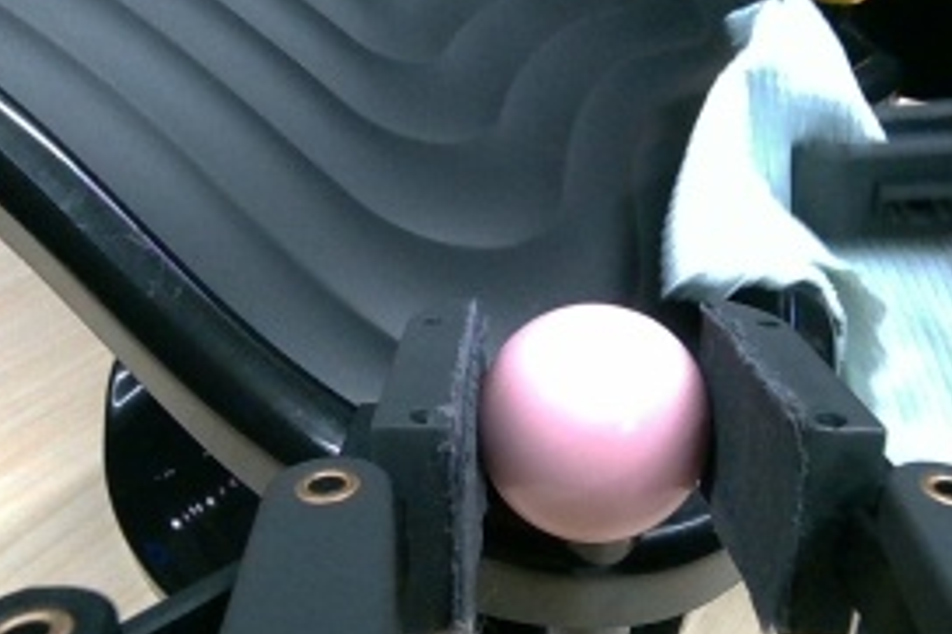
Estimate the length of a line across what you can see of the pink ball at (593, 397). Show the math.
Physical span: about 2.7 cm
Edge pixels: (593, 306), (593, 541)
Span in pixels = 541 - 306 = 235 px
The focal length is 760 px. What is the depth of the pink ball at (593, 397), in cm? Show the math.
Distance from the camera = focal length * physical span / span in pixels = 760 * 2.7 / 235 = 8.7 cm
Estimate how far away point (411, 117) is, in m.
0.179
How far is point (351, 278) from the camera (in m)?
0.135
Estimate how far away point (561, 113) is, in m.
0.200
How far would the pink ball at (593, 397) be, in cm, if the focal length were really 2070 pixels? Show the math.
Distance from the camera = focal length * physical span / span in pixels = 2070 * 2.7 / 235 = 23.8 cm
